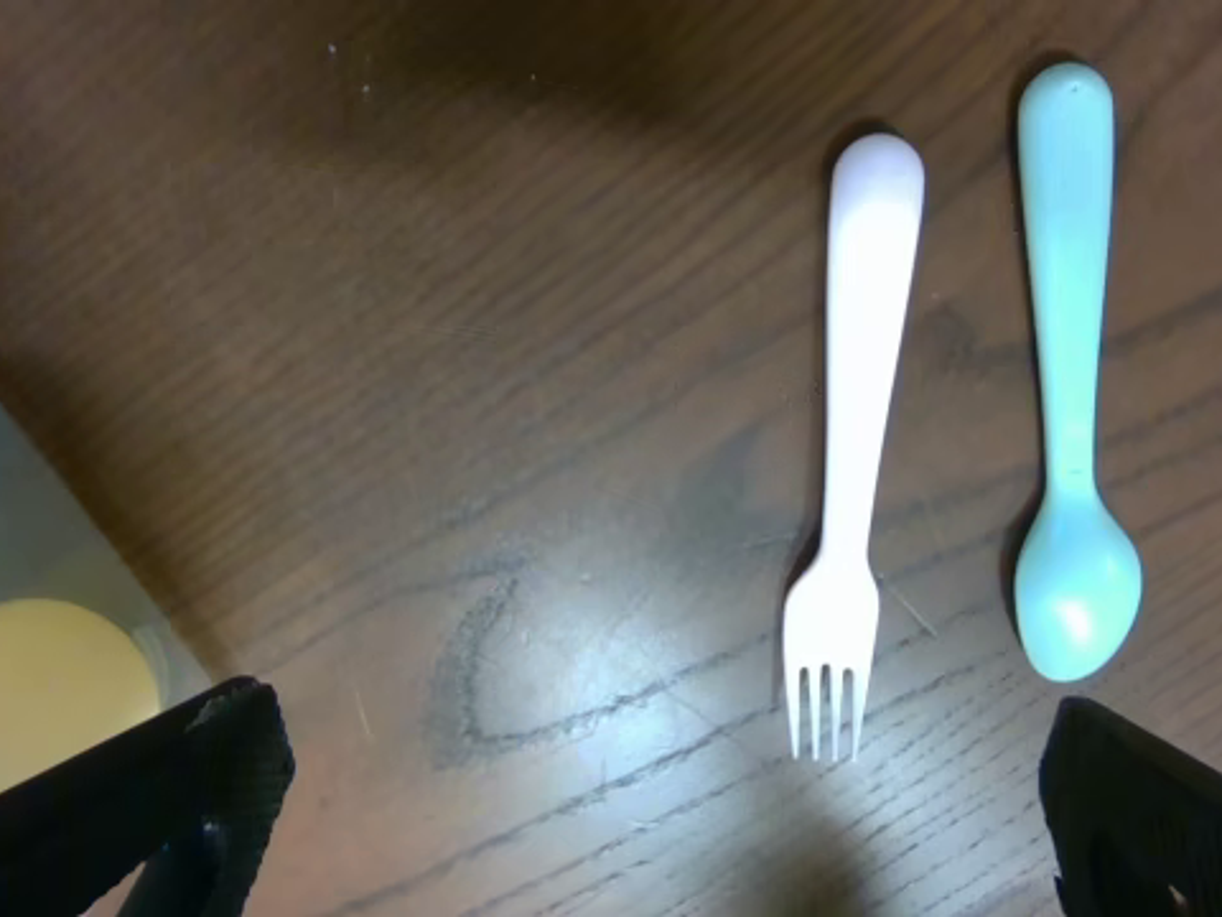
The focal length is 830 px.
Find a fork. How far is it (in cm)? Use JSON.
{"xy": [877, 192], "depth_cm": 19.2}
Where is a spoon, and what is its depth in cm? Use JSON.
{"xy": [1080, 561], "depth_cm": 21.2}
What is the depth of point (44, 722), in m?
0.200
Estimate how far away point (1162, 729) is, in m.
0.234
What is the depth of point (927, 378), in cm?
21.0
